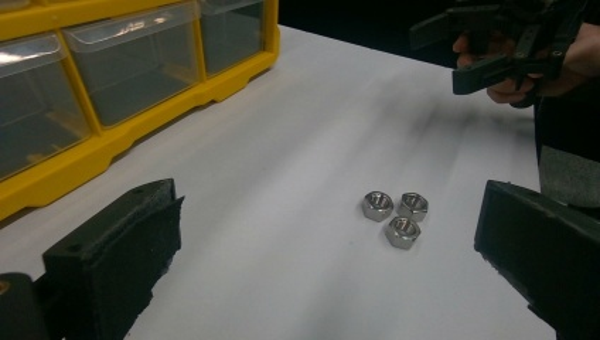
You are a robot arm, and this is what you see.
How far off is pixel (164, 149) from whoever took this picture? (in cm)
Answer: 28.1
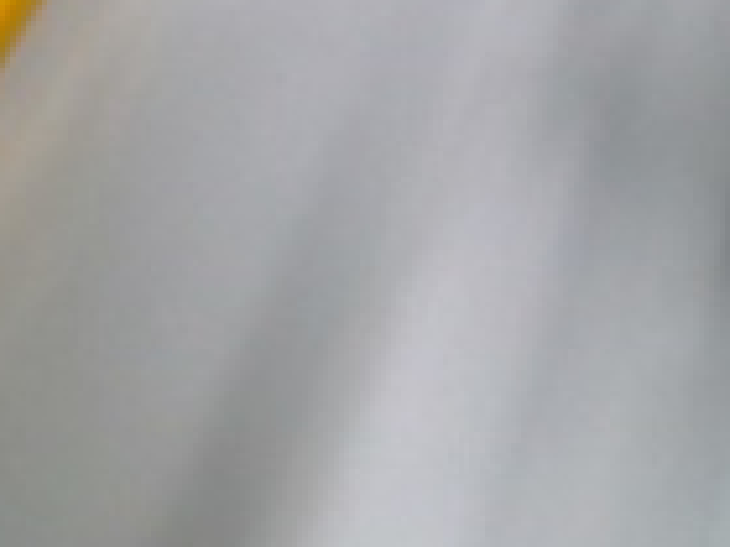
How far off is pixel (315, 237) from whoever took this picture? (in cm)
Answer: 30.1
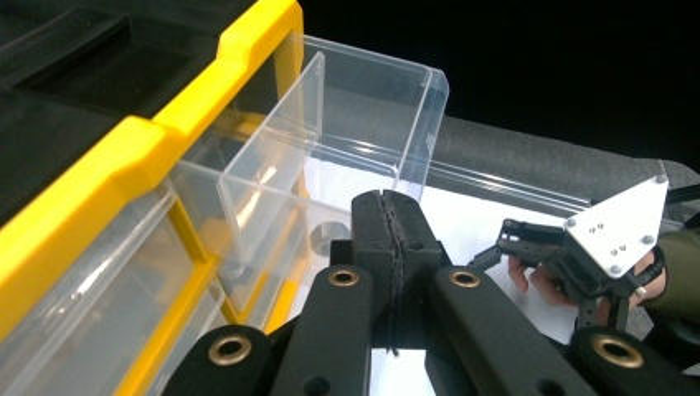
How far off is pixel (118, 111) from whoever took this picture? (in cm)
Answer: 13.1
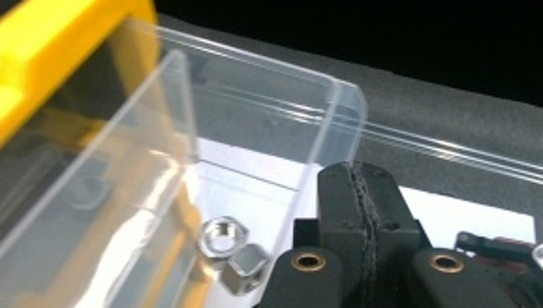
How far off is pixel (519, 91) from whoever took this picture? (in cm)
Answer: 134.7
